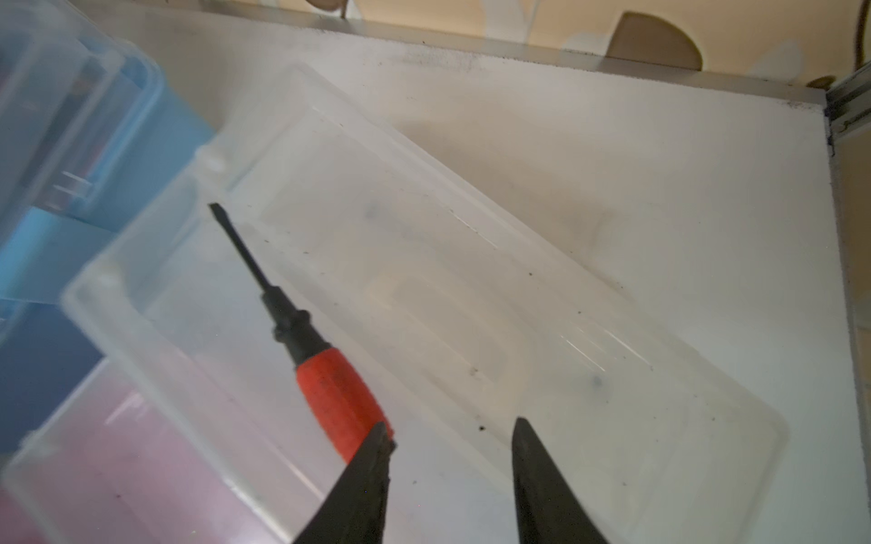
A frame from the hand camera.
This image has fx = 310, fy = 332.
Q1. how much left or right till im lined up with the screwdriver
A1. left by 0.036 metres

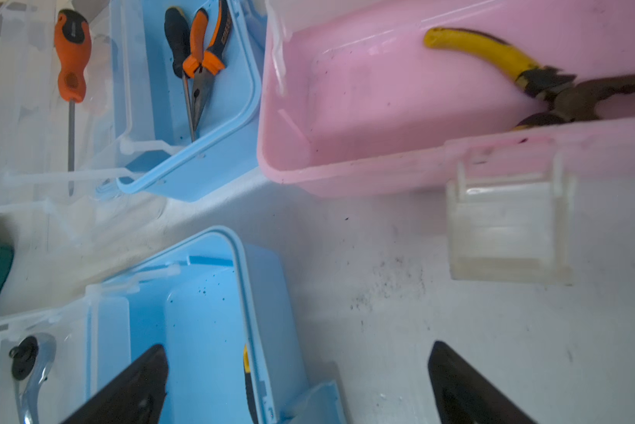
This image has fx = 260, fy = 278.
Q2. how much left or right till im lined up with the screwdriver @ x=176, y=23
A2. left by 0.136 metres

